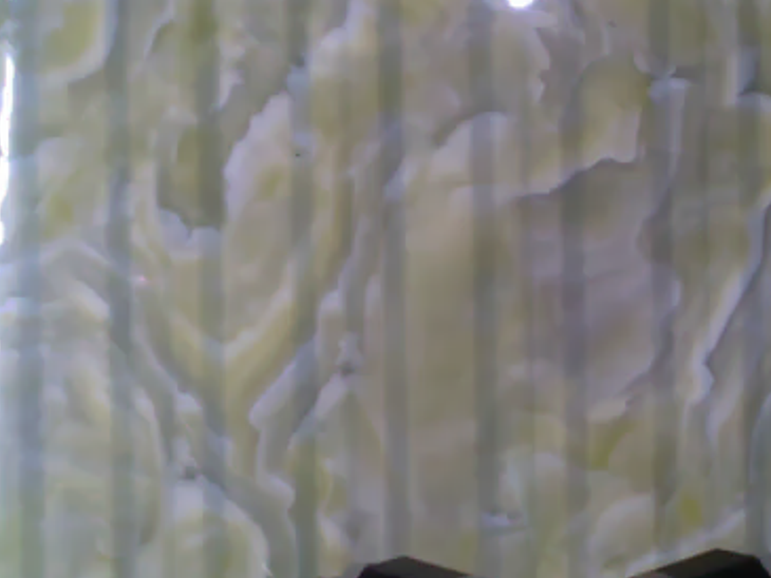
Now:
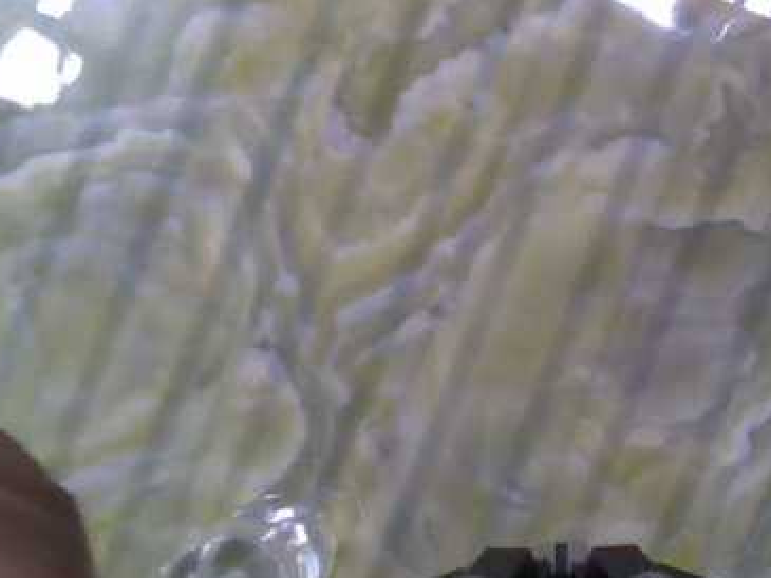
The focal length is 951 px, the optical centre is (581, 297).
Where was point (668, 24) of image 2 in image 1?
out of view
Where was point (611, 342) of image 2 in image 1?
[533, 329]
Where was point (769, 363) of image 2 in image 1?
[697, 285]
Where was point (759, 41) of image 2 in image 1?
out of view
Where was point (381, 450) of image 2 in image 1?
[349, 531]
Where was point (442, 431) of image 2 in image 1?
[403, 485]
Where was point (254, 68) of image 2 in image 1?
[69, 204]
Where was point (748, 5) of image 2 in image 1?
out of view
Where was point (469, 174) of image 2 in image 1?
[325, 221]
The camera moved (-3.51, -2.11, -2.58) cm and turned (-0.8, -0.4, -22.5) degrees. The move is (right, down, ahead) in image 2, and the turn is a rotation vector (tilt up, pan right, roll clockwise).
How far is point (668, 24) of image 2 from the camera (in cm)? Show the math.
Match in image 1: out of view, so can't triangulate
Depth by eye ~ 44.3 cm
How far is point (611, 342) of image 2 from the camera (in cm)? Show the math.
Match in image 1: (533, 329)
Lens distortion: small
Without the rotation = (533, 329) rotated by (0.8, 0.4, 22.5) degrees = (533, 297)
Disparity in x = 533 - 611 = -78 px
Pixels from centre = 533 - 581 = -48 px
Depth = (focal length * move right - pixels from centre * move ahead) / disparity = (951 * (-3.51) - (-48) * (-2.58)) / (-78) = (-3338.01 - 123.84) / (-78) = -3461.85 / (-78) = 44.4 cm
